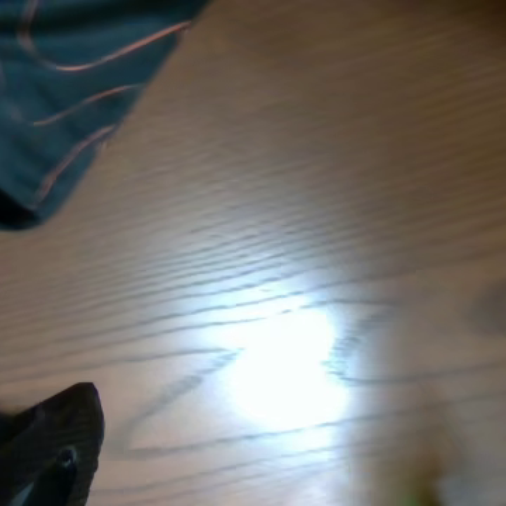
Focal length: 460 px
<question>What left-right and up-down translation of the end effector aligns it with the navy garment located at (x=14, y=76), leaving depth alone? (in centimetres)</question>
<answer>Left 14.0 cm; up 5.8 cm.</answer>
<question>Can you tell how far the navy garment located at (x=14, y=76) is from the camera? (in centimetres)</question>
<answer>20.5 cm.</answer>
